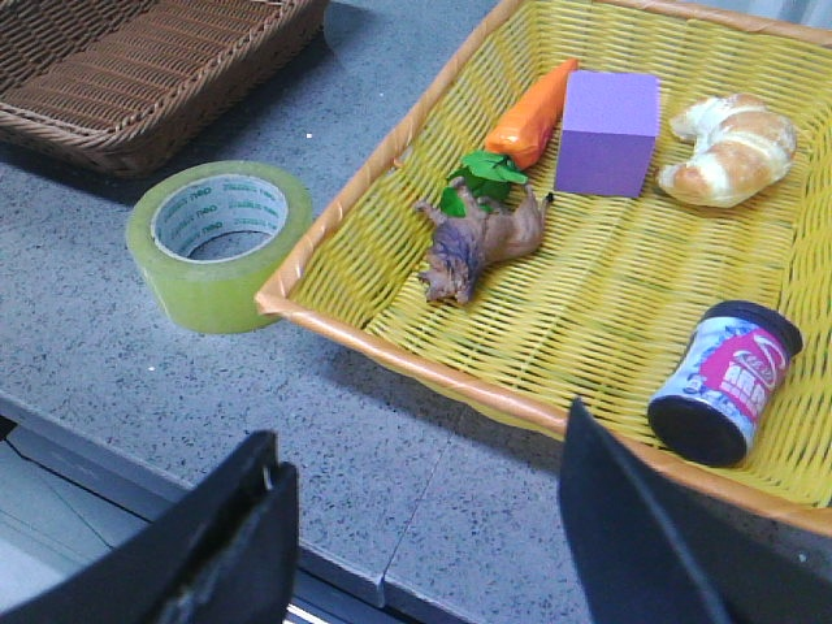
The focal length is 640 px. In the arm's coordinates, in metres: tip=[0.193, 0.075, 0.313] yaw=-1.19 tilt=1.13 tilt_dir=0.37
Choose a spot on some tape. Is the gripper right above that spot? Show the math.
Tape: at (212, 204)
Going straight down, the gripper lands: below the picture
Offset right in the picture ≈ -0.138 m
Offset up in the picture ≈ 0.288 m
Picture right, in the arm's axes = (cos(yaw), sin(yaw)) = (cos(-1.19), sin(-1.19)) = (0.372, -0.928)
Picture up, in the arm's axes = (-sin(yaw), cos(yaw)) = (0.928, 0.372)
Move = offset right * picture right + offset up * picture up = -0.138 * (0.372, -0.928) + 0.288 * (0.928, 0.372) = (0.216, 0.235) m
New position = tip + move = (0.193, 0.075) + (0.216, 0.235) = (0.409, 0.310) m
Length of the move = sqrt(0.216^2 + 0.235^2) = 0.319 m
Lined up (within 0.02 m)? 0.319 >= 0.02, so no
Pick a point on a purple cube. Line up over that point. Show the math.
Purple cube: at (611, 111)
Going straight down, the gripper lands: below the picture
Offset right in the picture ≈ 0.130 m
Offset up in the picture ≈ 0.327 m
Picture right, in the arm's axes = (cos(yaw), sin(yaw)) = (cos(-1.19), sin(-1.19)) = (0.372, -0.928)
Picture up, in the arm's axes = (-sin(yaw), cos(yaw)) = (0.928, 0.372)
Move = offset right * picture right + offset up * picture up = 0.130 * (0.372, -0.928) + 0.327 * (0.928, 0.372) = (0.352, 0.001) m
New position = tip + move = (0.193, 0.075) + (0.352, 0.001) = (0.545, 0.076) m
Length of the move = sqrt(0.352^2 + 0.001^2) = 0.352 m
Lined up before the move (within 0.02 m)? 0.352 >= 0.02, so no
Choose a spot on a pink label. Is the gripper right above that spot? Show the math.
Pink label: at (746, 367)
Going straight down, the gripper lands: below the picture
Offset right in the picture ≈ 0.157 m
Offset up in the picture ≈ 0.133 m
Picture right, in the arm's axes = (cos(yaw), sin(yaw)) = (cos(-1.19), sin(-1.19)) = (0.372, -0.928)
Picture up, in the arm's axes = (-sin(yaw), cos(yaw)) = (0.928, 0.372)
Move = offset right * picture right + offset up * picture up = 0.157 * (0.372, -0.928) + 0.133 * (0.928, 0.372) = (0.182, -0.096) m
New position = tip + move = (0.193, 0.075) + (0.182, -0.096) = (0.375, -0.021) m
Length of the move = sqrt(0.182^2 + (-0.096)^2) = 0.206 m
Lined up (within 0.02 m)? 0.206 >= 0.02, so no
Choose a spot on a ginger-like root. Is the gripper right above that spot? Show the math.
Ginger-like root: at (477, 239)
Going straight down, the gripper lands: below the picture
Offset right in the picture ≈ 0.036 m
Offset up in the picture ≈ 0.238 m
Picture right, in the arm's axes = (cos(yaw), sin(yaw)) = (cos(-1.19), sin(-1.19)) = (0.372, -0.928)
Picture up, in the arm's axes = (-sin(yaw), cos(yaw)) = (0.928, 0.372)
Move = offset right * picture right + offset up * picture up = 0.036 * (0.372, -0.928) + 0.238 * (0.928, 0.372) = (0.234, 0.055) m
New position = tip + move = (0.193, 0.075) + (0.234, 0.055) = (0.427, 0.130) m
Length of the move = sqrt(0.234^2 + 0.055^2) = 0.240 m
Lined up (within 0.02 m)? 0.240 >= 0.02, so no
